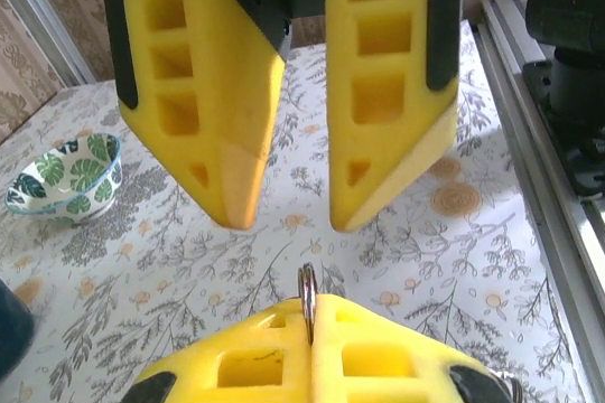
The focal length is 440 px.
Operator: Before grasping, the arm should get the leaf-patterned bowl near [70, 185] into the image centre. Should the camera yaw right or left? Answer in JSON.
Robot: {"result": "left"}
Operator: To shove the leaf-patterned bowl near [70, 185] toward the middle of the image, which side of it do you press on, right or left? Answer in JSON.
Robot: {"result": "left"}
